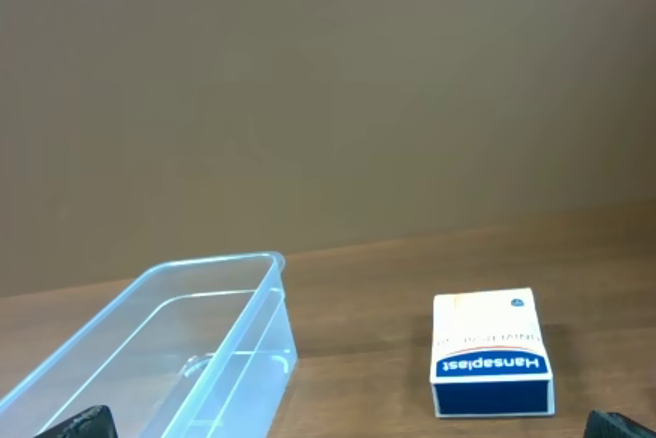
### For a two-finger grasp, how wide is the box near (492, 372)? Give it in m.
I'd estimate 0.076 m.

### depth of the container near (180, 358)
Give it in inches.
I'd say 17.5 in.

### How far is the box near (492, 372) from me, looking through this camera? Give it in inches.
It's about 12.6 in away.

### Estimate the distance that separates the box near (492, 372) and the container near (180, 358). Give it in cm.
Looks like 28.2 cm.

